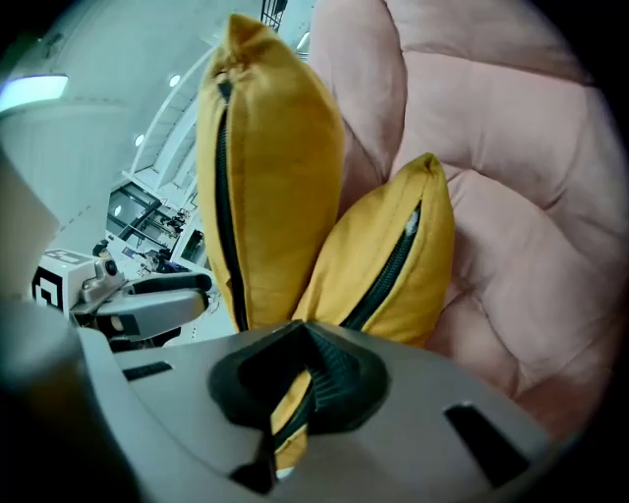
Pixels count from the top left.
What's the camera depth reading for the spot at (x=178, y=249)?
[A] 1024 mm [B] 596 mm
A
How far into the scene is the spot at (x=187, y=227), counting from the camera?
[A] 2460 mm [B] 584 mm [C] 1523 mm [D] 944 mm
D
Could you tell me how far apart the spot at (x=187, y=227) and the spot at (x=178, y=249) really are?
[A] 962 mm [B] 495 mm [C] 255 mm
C
